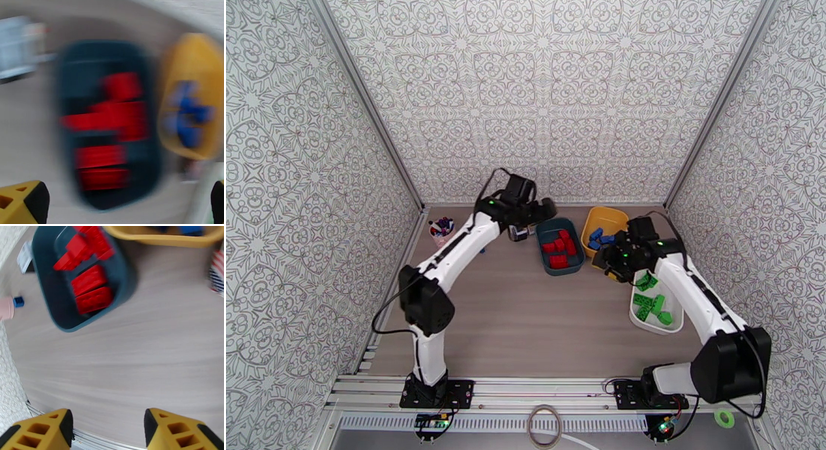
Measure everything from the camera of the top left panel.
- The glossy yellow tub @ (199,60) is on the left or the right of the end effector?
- Right
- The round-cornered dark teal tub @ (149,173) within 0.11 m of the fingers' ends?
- Nope
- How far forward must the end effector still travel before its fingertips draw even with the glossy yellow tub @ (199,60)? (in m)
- 0.388 m
